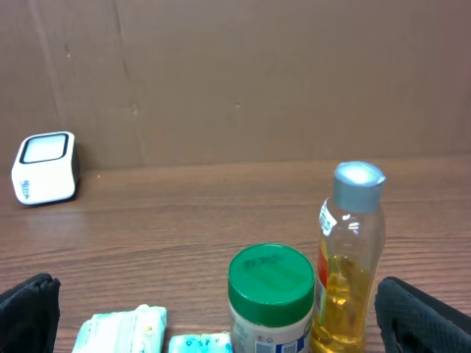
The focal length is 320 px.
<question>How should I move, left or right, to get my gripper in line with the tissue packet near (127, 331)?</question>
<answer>Left, no doubt.</answer>
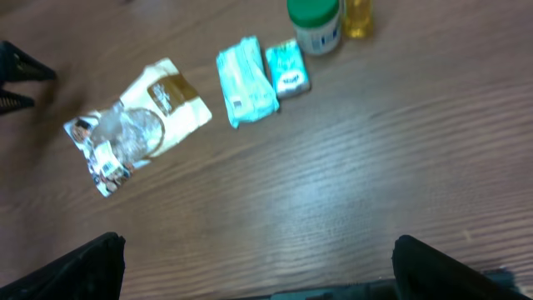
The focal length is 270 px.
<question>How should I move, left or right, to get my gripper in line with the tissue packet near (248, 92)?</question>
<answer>Left, no doubt.</answer>
